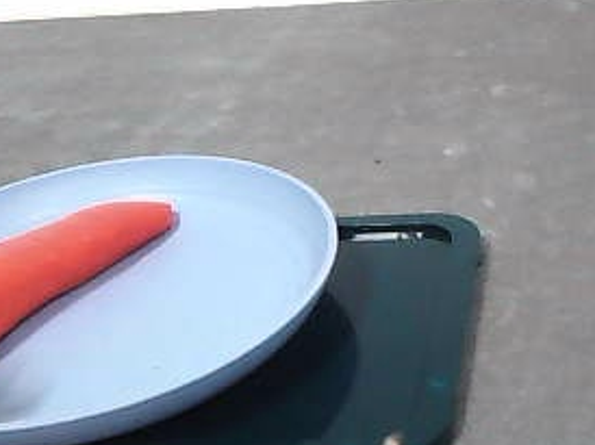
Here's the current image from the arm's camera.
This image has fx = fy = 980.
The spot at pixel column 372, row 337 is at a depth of 367 millimetres.
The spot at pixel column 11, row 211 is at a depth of 450 millimetres.
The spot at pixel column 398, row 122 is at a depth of 549 millimetres.
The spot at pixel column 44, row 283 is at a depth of 396 millimetres.
